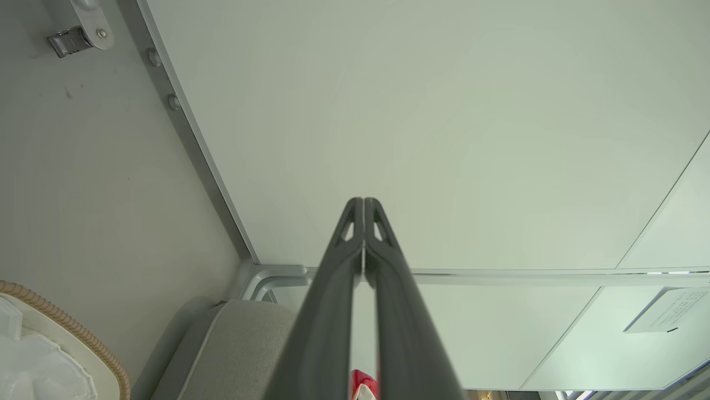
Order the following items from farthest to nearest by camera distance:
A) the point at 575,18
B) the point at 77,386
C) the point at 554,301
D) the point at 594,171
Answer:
the point at 554,301 > the point at 594,171 > the point at 575,18 > the point at 77,386

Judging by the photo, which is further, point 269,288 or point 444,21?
point 269,288

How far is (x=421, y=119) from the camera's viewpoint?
22.73 inches

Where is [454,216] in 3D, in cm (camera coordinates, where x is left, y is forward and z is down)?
(-26.8, 72.8, 7.0)

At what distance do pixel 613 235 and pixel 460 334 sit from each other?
64.7 cm

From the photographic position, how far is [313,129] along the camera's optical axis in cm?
61.5

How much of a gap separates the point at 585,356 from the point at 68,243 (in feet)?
5.738

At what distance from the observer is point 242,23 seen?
19.49 inches

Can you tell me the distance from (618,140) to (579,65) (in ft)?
0.677

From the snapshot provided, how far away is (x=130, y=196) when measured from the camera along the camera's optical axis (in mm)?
540

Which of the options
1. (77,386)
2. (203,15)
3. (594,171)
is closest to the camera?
(77,386)

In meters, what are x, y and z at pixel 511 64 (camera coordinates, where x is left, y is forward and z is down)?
(-0.290, 0.491, -0.233)

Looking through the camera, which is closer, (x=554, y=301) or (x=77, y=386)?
(x=77, y=386)

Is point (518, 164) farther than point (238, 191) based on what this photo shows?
No

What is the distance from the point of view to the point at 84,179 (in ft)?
1.475

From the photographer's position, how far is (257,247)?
876mm

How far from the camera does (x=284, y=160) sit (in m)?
0.671

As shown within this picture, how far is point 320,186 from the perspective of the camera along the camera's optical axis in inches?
27.97

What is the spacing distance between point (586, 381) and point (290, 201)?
1.698 m

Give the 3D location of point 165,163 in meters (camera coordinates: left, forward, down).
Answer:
(0.455, 0.631, -0.066)

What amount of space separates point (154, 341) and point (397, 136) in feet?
2.362

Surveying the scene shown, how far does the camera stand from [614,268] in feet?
2.575

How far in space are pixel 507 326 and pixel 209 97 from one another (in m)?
1.232
